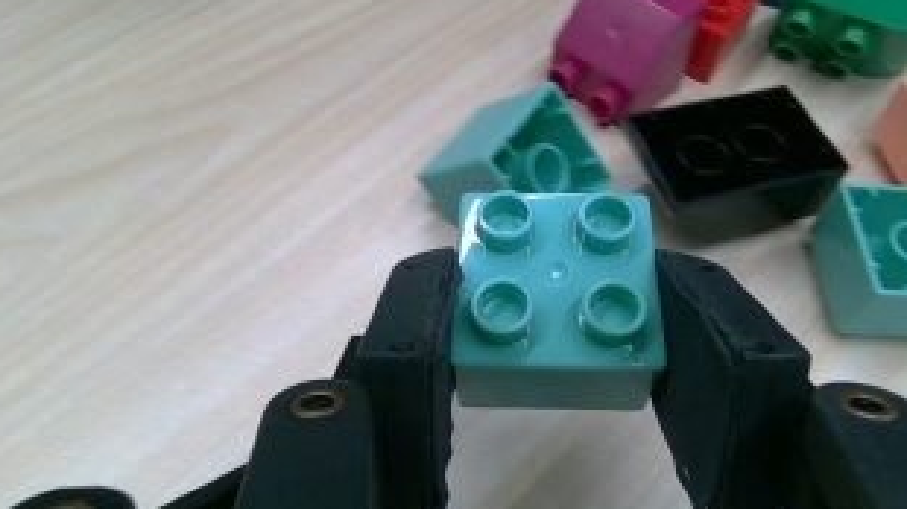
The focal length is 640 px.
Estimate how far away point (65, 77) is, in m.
0.202
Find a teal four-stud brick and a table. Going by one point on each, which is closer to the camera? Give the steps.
Teal four-stud brick: pixel (554, 299), depth ≈ 10.0 cm
Table: pixel (144, 185), depth ≈ 17.8 cm
Comparison: 10.0 < 17.8
Closer: teal four-stud brick
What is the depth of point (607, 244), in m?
0.103
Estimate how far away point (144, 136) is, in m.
0.188
